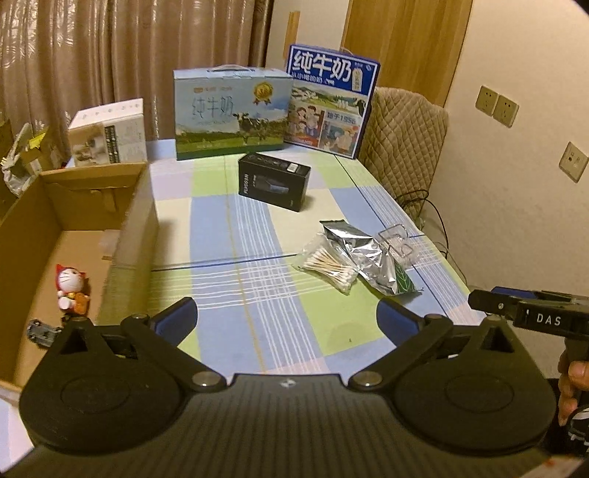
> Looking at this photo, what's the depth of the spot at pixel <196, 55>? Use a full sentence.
The depth at the spot at pixel <196, 55> is 116.3 cm.
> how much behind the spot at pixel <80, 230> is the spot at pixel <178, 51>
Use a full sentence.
Subtracting the depth of the spot at pixel <80, 230> from that of the spot at pixel <178, 51> gives 75.1 cm.
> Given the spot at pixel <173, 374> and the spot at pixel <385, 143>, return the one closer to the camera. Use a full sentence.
Comparing how far the spot at pixel <173, 374> and the spot at pixel <385, 143> are from the camera, the nearer is the spot at pixel <173, 374>.
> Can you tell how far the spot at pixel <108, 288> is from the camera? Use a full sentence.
Along the camera's viewing axis, the spot at pixel <108, 288> is 19.6 cm out.
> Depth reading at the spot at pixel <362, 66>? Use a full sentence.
From the viewpoint of this photo, the spot at pixel <362, 66> is 54.5 cm away.
